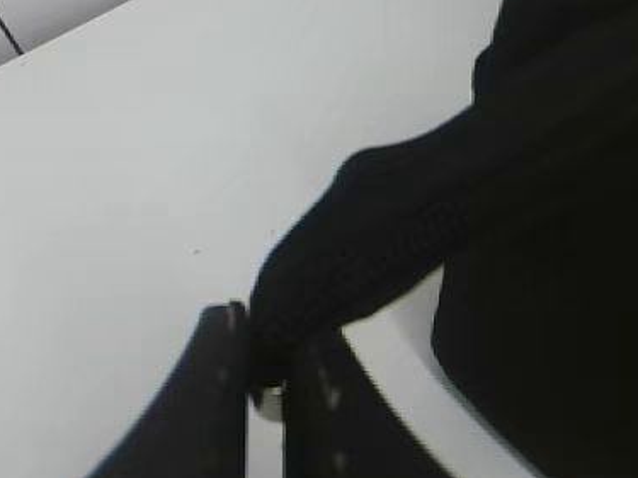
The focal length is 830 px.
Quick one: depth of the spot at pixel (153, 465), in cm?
About 8.0 centimeters.
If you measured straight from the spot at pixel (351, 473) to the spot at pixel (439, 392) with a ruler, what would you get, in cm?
About 23.6 centimeters.
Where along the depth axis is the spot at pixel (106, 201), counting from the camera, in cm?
About 37.9 centimeters.
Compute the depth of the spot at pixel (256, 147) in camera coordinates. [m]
About 0.382 meters.
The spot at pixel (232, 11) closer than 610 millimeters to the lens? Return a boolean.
True
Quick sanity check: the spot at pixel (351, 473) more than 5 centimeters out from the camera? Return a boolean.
True
